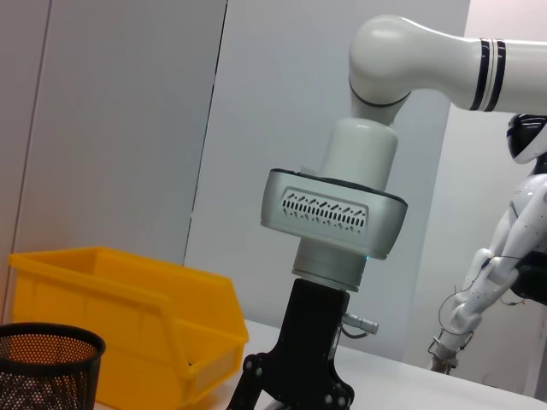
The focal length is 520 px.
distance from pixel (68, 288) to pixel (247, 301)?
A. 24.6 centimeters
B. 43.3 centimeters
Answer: B.
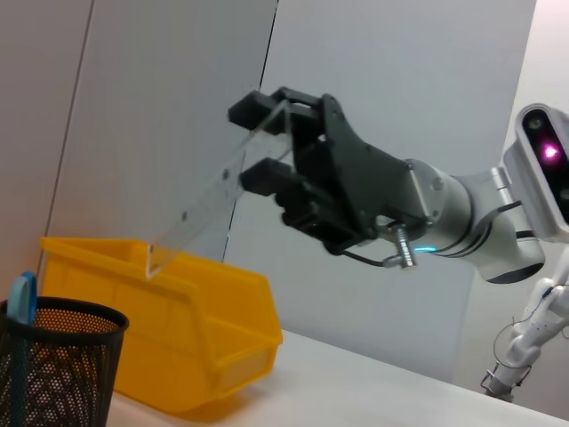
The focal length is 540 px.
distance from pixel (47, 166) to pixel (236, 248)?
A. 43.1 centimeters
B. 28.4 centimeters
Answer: A.
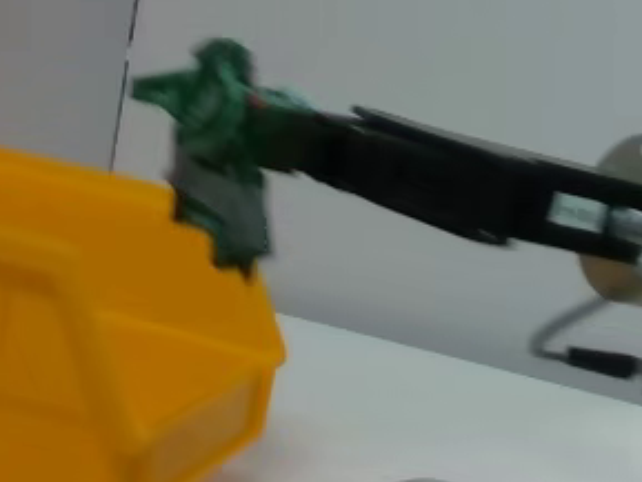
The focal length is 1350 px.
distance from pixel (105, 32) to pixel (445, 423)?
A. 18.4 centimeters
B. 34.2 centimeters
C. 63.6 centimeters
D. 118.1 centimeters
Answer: B.
